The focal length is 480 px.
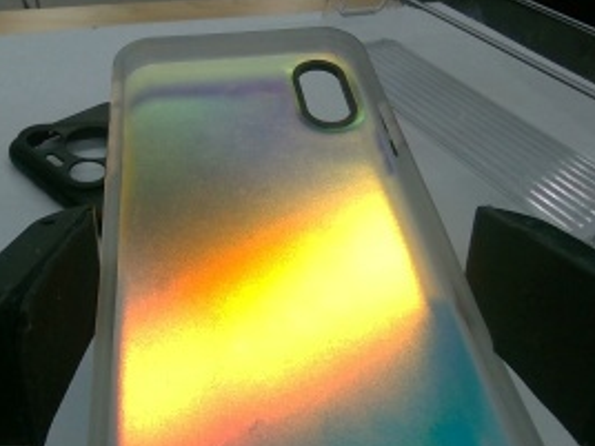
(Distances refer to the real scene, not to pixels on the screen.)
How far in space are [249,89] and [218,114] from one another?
0.013 meters

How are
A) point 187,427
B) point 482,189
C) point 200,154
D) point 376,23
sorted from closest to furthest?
1. point 187,427
2. point 200,154
3. point 482,189
4. point 376,23

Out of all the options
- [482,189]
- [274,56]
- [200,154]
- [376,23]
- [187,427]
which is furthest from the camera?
[376,23]

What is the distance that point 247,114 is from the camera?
114mm

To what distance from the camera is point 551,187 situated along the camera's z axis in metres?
0.326

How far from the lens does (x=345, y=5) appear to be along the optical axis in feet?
1.307

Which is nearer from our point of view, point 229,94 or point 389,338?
point 389,338

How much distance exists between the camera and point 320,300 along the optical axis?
0.287 feet

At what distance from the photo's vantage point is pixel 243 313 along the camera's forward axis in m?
0.085

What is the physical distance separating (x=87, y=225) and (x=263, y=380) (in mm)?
43

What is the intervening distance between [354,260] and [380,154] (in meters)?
0.027

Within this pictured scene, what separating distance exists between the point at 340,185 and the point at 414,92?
311mm

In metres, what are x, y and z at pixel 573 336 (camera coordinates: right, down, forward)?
(0.042, 0.017, 0.080)

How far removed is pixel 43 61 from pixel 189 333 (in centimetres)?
31.7

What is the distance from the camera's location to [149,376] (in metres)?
0.077

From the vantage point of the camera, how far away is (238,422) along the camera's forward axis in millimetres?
76

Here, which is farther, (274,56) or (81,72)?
(81,72)

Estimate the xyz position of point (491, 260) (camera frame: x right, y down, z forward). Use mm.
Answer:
(36, 7, 96)

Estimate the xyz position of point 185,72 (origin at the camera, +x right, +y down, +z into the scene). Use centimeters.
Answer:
(-2.9, -3.9, 12.2)

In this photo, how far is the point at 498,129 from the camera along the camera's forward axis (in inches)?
14.60

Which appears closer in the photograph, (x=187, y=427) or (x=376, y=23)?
(x=187, y=427)

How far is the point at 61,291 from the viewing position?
7.3 cm

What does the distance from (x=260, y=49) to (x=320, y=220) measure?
60 mm
